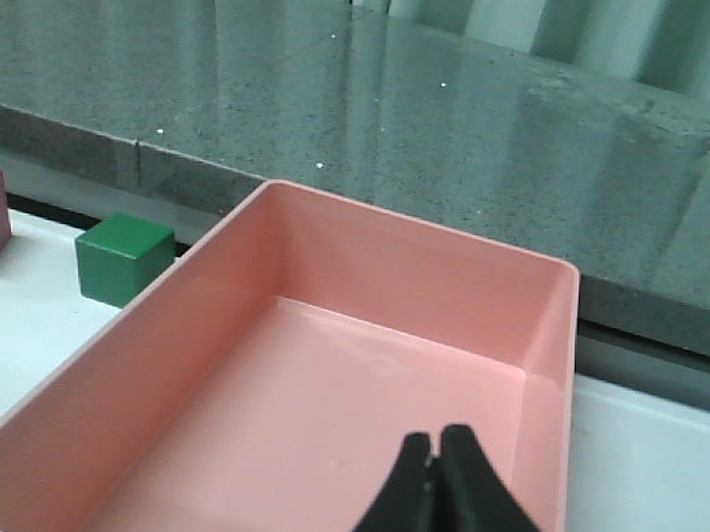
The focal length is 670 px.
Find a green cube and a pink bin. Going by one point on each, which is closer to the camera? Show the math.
Green cube: at (123, 253), depth ≈ 47.8 cm
Pink bin: at (208, 449), depth ≈ 40.9 cm
Compare the depths: 40.9 < 47.8
Closer to the camera: pink bin
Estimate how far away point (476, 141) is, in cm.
68.1
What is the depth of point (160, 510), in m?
0.369
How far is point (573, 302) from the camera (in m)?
0.453
